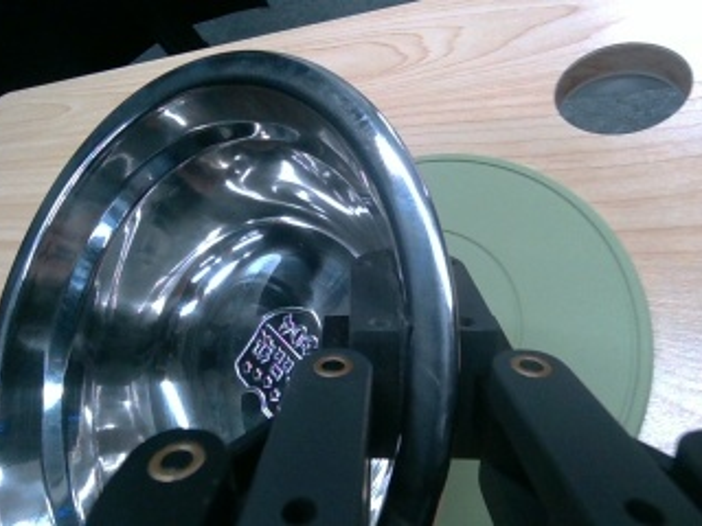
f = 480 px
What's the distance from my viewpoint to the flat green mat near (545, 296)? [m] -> 0.163 m
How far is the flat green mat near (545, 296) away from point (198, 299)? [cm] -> 12.5 cm
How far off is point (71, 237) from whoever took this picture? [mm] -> 167 mm
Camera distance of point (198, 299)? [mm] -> 180 mm
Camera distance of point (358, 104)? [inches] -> 3.7 in
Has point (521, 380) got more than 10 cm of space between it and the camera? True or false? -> false
